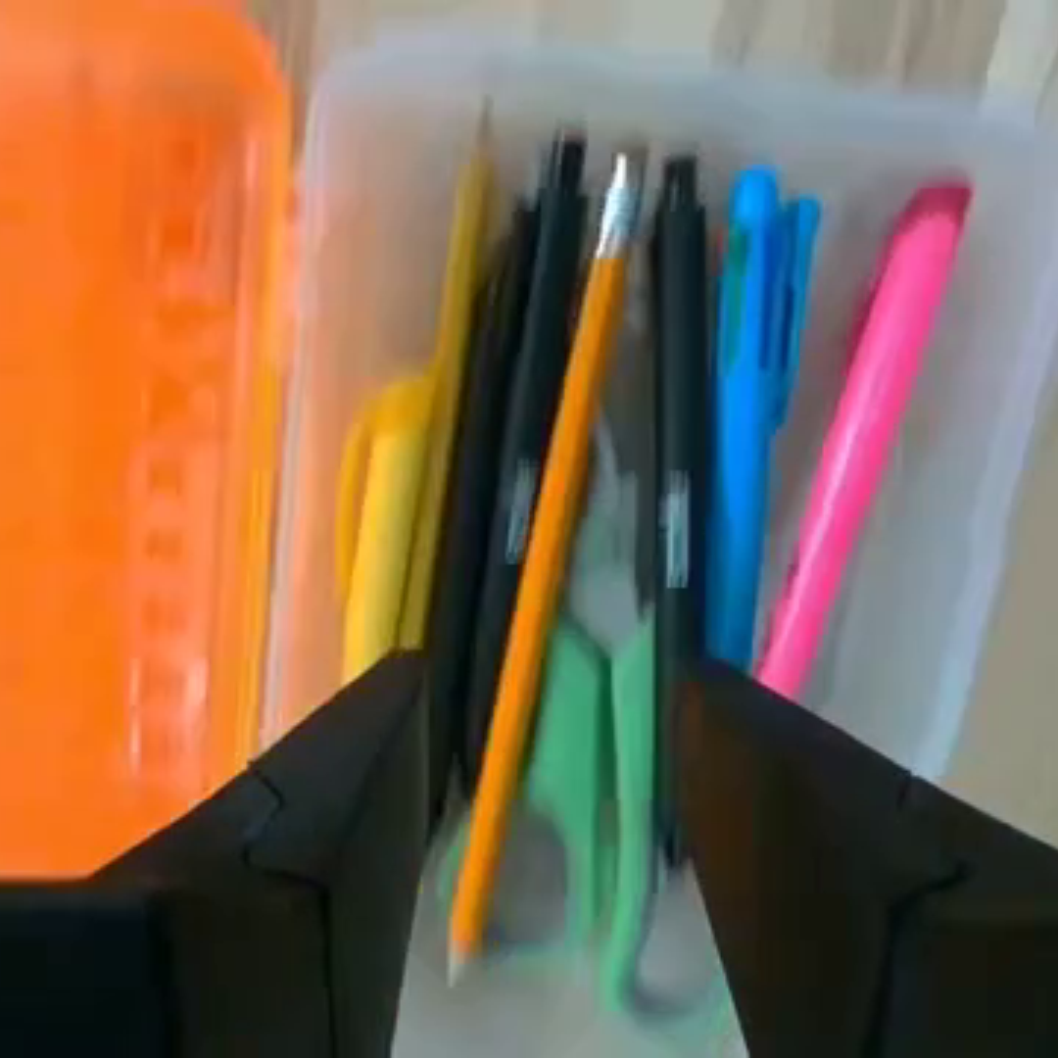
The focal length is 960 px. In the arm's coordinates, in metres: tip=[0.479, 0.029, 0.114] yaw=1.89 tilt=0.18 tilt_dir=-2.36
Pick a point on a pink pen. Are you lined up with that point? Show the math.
Pink pen: at (856, 442)
Spot straight below the gripper: (563, 551)
Error right in the picture ≈ 0.056 m
Error up in the picture ≈ 0.023 m
Picture right, in the arm's axes = (cos(yaw), sin(yaw)) = (cos(1.89), sin(1.89)) = (-0.314, 0.949)
Picture up, in the arm's axes = (-sin(yaw), cos(yaw)) = (-0.949, -0.314)
Move = error right × picture right + error up × picture up = 0.056 × (-0.314, 0.949) + 0.023 × (-0.949, -0.314) = (-0.039, 0.046) m
New position = tip + move = (0.479, 0.029) + (-0.039, 0.046) = (0.440, 0.075) m
Length of the move = √((-0.039)² + 0.046²) = 0.060 m
Lined up (within 0.02 m)? 0.060 ≥ 0.02, so no
